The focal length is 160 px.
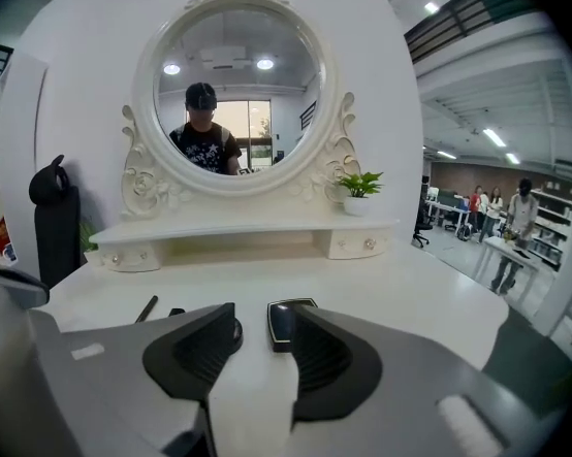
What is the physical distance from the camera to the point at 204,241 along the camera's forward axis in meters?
0.378

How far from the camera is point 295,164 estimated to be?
0.362 metres

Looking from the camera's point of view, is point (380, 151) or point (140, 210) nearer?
point (140, 210)

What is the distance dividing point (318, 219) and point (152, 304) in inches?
13.87

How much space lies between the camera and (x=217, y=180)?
0.332 meters

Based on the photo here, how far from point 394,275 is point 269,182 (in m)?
0.340

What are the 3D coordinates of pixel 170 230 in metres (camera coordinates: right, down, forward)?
(-0.223, 0.004, 0.256)

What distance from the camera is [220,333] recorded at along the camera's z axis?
8.7 centimetres

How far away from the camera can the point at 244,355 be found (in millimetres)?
136

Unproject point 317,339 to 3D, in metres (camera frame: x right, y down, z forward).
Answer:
(0.019, 0.062, 0.076)

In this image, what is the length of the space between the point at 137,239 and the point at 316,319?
13.36 inches

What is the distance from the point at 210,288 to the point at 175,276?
9.2 cm

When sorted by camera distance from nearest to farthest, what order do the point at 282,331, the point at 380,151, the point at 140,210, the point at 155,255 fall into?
the point at 282,331 → the point at 155,255 → the point at 140,210 → the point at 380,151

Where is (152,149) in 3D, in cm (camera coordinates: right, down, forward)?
(-31.5, -19.6, 27.1)

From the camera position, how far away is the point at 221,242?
15.27 inches

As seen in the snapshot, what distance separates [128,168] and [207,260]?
1.087ft

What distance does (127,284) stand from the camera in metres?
0.208

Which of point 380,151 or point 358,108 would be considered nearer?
point 358,108

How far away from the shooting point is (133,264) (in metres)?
0.240

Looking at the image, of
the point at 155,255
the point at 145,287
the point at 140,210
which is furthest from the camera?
the point at 140,210

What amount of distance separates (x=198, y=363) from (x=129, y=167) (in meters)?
0.482

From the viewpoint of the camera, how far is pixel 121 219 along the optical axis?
0.298 m

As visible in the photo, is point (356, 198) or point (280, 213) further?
point (280, 213)
